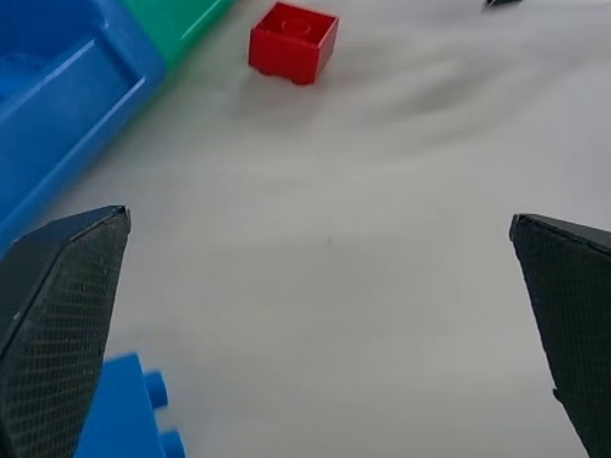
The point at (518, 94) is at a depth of 27 centimeters.
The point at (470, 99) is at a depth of 26 centimeters.
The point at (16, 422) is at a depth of 6 centimeters.
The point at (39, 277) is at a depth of 7 centimeters.
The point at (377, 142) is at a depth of 23 centimeters.
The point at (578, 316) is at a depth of 8 centimeters.
